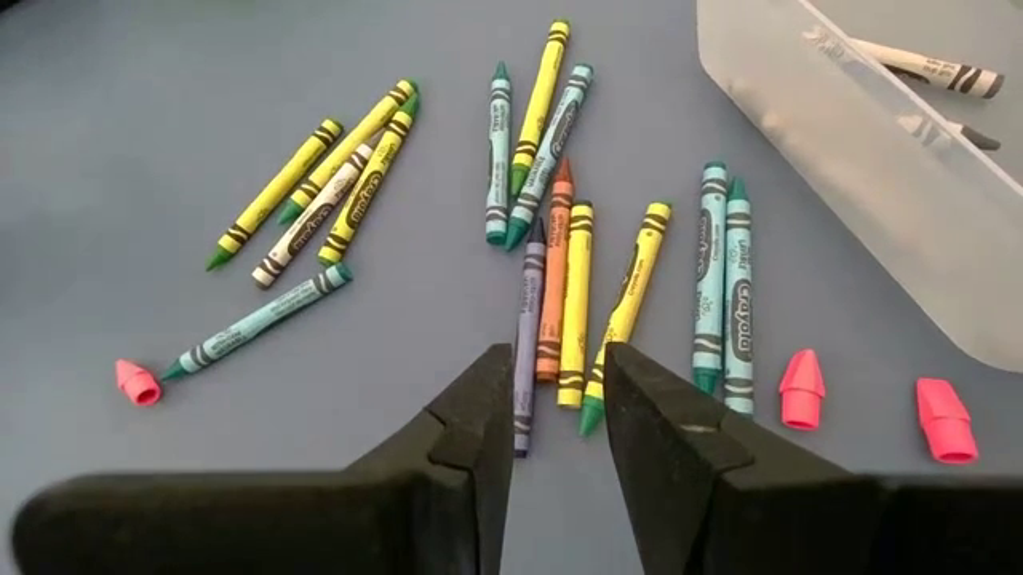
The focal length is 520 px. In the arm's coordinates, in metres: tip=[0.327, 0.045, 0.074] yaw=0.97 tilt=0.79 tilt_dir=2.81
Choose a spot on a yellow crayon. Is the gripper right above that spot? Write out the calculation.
Yellow crayon: at (240, 232)
Going straight down, the gripper lands at: (599, 424)
Error right in the image ≈ -0.157 m
Error up in the image ≈ 0.088 m
Image right, in the arm's axes = (cos(yaw), sin(yaw)) = (cos(0.97), sin(0.97)) = (0.565, 0.825)
Image up, in the arm's axes = (-sin(yaw), cos(yaw)) = (-0.825, 0.565)
Move = error right × image right + error up × image up = -0.157 × (0.565, 0.825) + 0.088 × (-0.825, 0.565) = (-0.161, -0.080) m
New position = tip + move = (0.327, 0.045) + (-0.161, -0.080) = (0.166, -0.035) m
Distance to move = √((-0.161)² + (-0.080)²) = 0.180 m
Lined up (within 0.02 m)? 0.180 ≥ 0.02, so no
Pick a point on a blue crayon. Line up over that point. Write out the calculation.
Blue crayon: at (314, 288)
Going straight down, the gripper lands at: (599, 424)
Error right in the image ≈ -0.114 m
Error up in the image ≈ 0.057 m
Image right, in the arm's axes = (cos(yaw), sin(yaw)) = (cos(0.97), sin(0.97)) = (0.565, 0.825)
Image up, in the arm's axes = (-sin(yaw), cos(yaw)) = (-0.825, 0.565)
Move = error right × image right + error up × image up = -0.114 × (0.565, 0.825) + 0.057 × (-0.825, 0.565) = (-0.111, -0.062) m
New position = tip + move = (0.327, 0.045) + (-0.111, -0.062) = (0.216, -0.017) m
Distance to move = √((-0.111)² + (-0.062)²) = 0.127 m
Lined up to begin with (within 0.02 m)? 0.127 ≥ 0.02, so no
